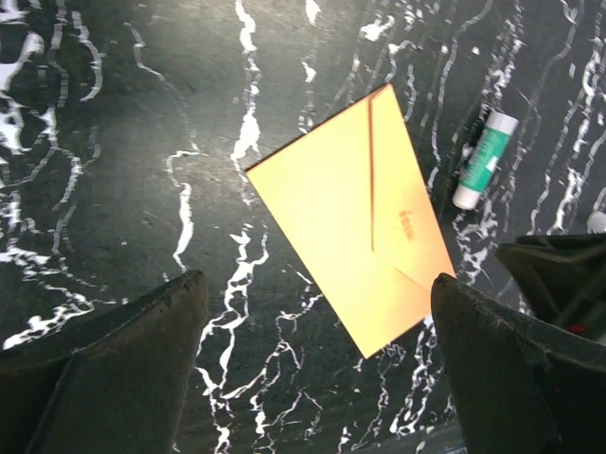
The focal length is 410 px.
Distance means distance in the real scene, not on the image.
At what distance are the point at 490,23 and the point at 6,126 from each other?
0.963ft

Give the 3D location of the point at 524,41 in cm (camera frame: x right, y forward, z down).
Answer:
(16.0, 28.6, -13.4)

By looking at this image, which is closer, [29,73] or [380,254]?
[29,73]

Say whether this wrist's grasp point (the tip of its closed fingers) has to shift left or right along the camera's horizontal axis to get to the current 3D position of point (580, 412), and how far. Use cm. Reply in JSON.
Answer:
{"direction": "right", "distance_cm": 3.8}

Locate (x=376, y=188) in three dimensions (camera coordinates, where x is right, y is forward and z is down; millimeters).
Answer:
(54, 296, -28)

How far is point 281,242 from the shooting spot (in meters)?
0.29

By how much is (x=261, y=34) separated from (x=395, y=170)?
13.0 centimetres

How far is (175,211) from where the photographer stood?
0.26 meters

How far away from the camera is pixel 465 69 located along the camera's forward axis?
0.919 feet

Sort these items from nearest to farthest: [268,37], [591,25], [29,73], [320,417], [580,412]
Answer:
[580,412] → [29,73] → [268,37] → [591,25] → [320,417]

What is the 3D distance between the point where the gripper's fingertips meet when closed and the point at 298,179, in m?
0.13

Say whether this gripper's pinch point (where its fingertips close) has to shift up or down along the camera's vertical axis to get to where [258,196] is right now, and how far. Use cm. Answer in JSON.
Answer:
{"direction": "up", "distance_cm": 3.9}

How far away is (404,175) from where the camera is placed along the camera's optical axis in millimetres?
300

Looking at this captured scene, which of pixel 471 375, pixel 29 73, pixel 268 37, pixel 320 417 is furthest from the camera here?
pixel 320 417

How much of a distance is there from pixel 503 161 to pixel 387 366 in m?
0.22

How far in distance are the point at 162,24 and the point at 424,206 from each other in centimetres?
21.9

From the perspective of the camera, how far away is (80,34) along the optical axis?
19.9cm

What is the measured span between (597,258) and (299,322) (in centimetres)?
21.3

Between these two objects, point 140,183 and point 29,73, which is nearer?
point 29,73

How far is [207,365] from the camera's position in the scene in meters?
0.32

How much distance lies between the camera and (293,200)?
0.912 ft

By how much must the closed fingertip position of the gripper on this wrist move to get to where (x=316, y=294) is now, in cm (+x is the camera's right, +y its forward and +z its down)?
(0.6, 17.7, 3.5)

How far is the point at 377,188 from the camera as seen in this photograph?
296mm

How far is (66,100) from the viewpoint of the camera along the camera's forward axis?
20.9 centimetres

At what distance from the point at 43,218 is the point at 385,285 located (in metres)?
0.25

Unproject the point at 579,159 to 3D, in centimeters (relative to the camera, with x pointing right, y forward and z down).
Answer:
(25.7, 36.5, -6.3)
